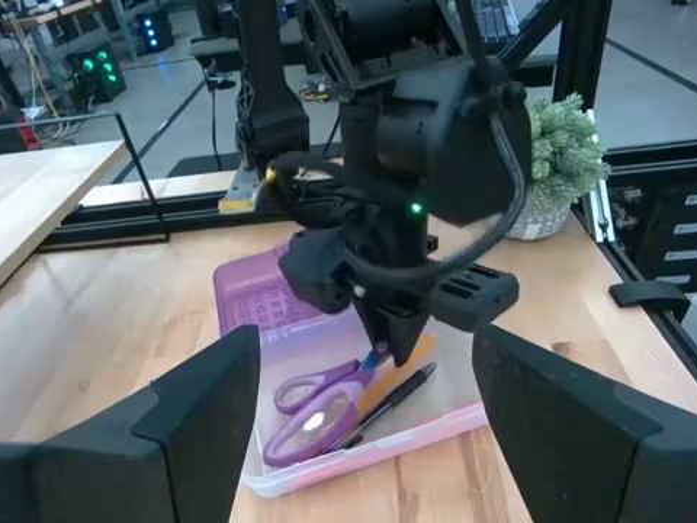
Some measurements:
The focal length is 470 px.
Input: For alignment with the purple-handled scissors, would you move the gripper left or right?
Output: Left.
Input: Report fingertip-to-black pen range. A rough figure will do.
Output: Roughly 286mm.
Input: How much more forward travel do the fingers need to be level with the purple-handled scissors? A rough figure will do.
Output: Roughly 214mm.
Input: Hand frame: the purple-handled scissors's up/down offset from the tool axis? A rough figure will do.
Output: Down 167mm.
